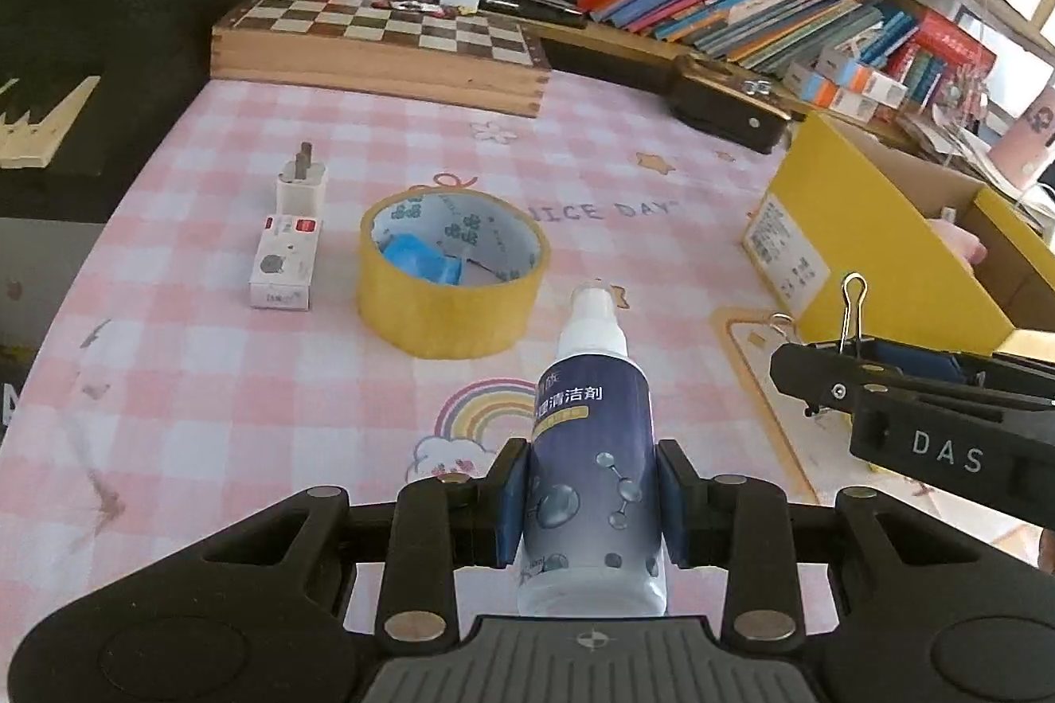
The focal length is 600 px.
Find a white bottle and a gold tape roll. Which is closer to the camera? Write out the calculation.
White bottle: pixel (591, 525), depth ~ 11.5 cm
Gold tape roll: pixel (427, 319), depth ~ 25.5 cm
Depths: 11.5 < 25.5
Closer to the camera: white bottle
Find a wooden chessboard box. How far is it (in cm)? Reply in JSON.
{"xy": [321, 39], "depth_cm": 39.9}
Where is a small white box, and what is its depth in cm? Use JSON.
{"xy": [290, 240], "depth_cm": 27.1}
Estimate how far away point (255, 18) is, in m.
0.394
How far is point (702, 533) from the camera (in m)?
0.098
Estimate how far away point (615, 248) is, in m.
0.385
